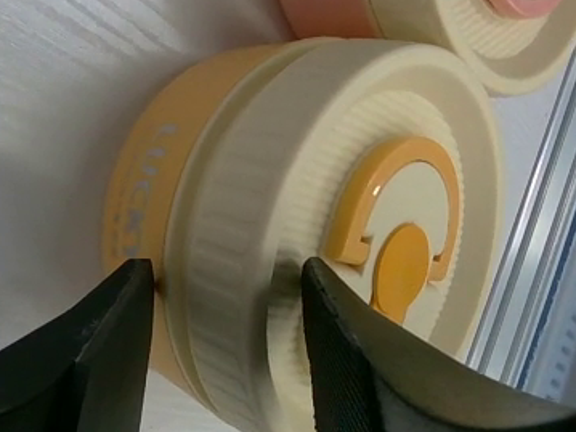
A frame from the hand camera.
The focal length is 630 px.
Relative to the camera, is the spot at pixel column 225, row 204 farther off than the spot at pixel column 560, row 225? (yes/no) no
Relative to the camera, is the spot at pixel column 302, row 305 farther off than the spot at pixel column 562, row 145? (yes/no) no
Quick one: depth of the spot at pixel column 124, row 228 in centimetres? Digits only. 16.0
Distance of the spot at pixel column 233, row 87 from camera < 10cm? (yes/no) no
